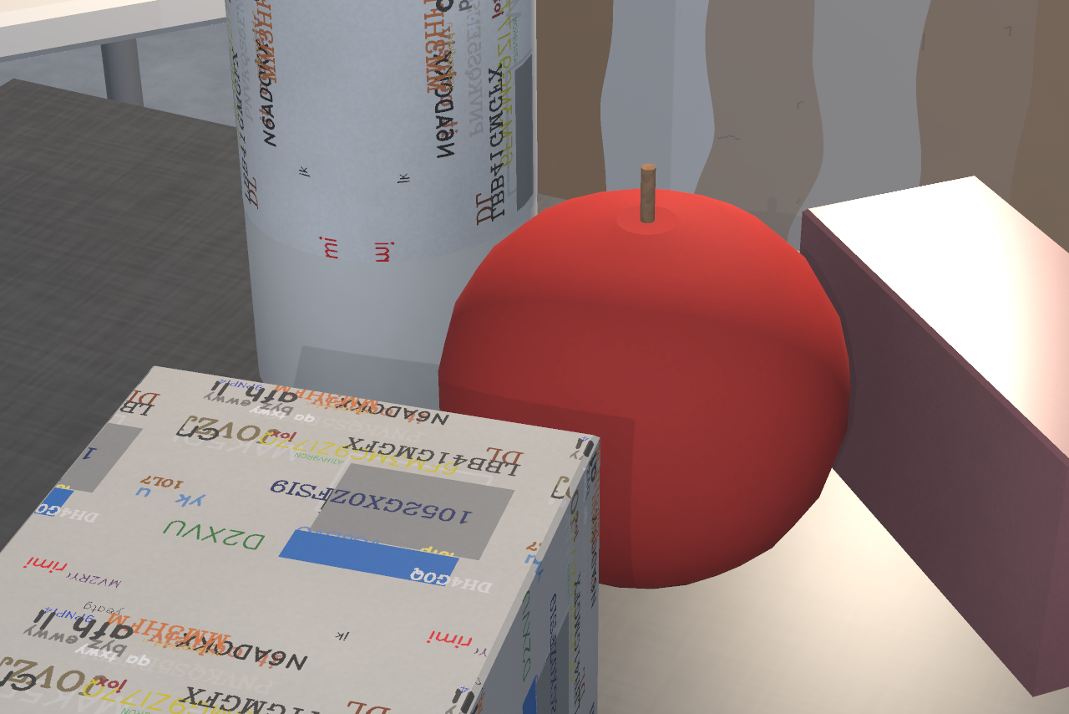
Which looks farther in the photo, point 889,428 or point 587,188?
point 587,188

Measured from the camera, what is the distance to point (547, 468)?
300 mm

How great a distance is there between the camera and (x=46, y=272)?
0.492 m

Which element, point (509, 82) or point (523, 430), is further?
point (509, 82)

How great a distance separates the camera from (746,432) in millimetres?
355

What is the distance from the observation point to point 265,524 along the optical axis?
29.0cm

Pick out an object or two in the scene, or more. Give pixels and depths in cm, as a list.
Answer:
- box [960, 402]: 36.9 cm

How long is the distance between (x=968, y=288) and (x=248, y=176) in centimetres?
14.1

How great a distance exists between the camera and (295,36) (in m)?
0.393

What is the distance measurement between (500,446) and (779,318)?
0.246ft

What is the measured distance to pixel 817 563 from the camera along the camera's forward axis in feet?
1.309

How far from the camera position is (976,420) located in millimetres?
365

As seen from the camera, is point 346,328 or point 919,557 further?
point 346,328

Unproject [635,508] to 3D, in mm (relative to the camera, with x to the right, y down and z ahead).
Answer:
(17, 25, 357)

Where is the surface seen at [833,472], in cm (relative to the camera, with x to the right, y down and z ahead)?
(5.9, 2.3, 42.3)

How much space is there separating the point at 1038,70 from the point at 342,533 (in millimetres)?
465

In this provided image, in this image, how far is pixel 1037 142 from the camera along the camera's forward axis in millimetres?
710

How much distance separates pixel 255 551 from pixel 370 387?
0.482 feet
